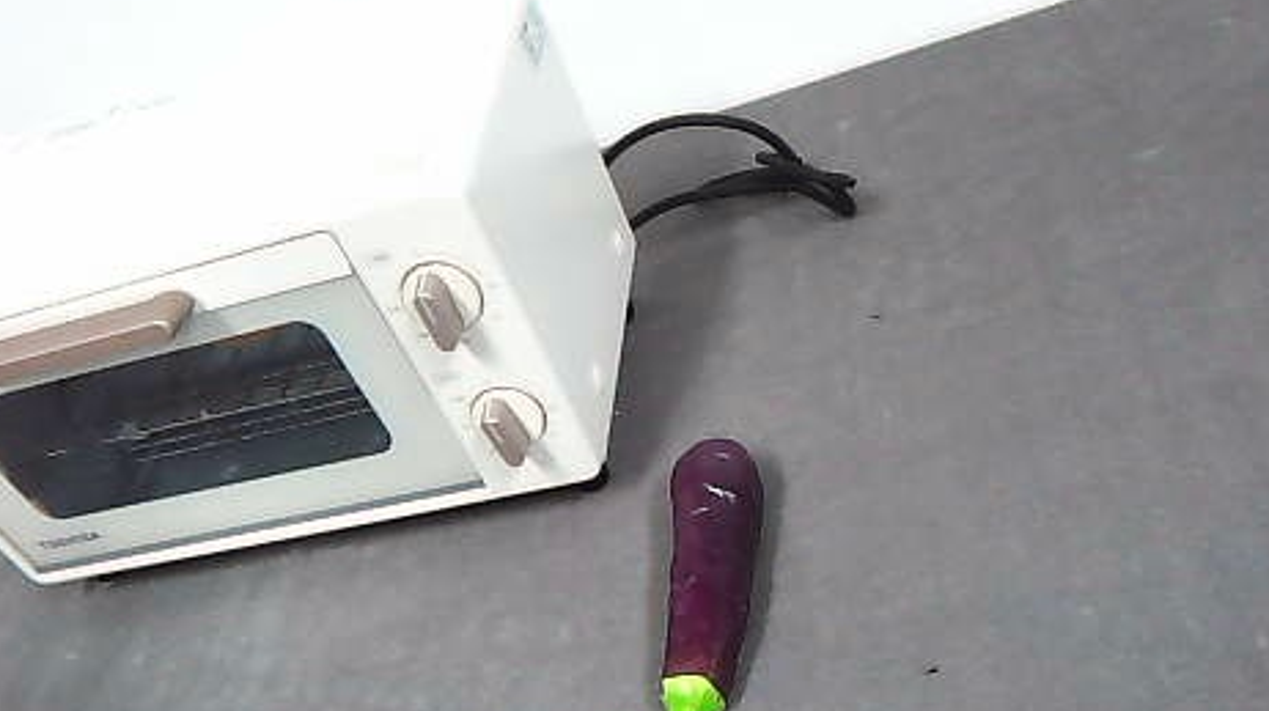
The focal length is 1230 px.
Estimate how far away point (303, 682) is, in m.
0.637
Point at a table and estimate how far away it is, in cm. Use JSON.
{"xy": [1141, 418], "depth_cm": 56.8}
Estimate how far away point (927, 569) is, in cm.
55.1
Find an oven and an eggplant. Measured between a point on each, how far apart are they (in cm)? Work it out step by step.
Oven: at (237, 333), depth ≈ 57.8 cm
Eggplant: at (712, 555), depth ≈ 55.2 cm
Gap across the image ≈ 24.3 cm
Depth gap = 57.8 − 55.2 = 2.6 cm
Total distance = √(gap across the image² + depth gap²) = √(24.3² + 2.6²) = 24.4 cm
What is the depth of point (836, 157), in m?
0.803
